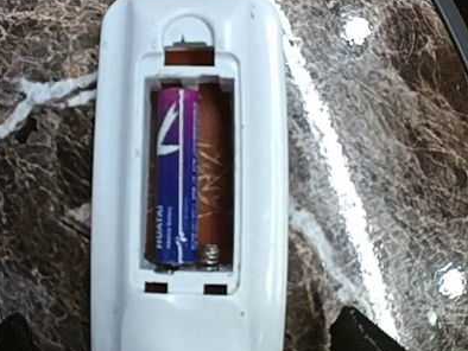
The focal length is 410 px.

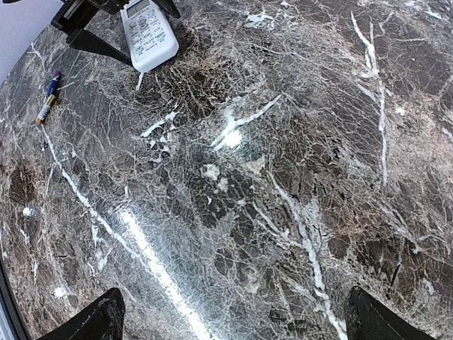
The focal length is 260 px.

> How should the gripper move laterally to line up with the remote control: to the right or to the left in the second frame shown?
left
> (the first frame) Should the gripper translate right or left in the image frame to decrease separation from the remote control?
left
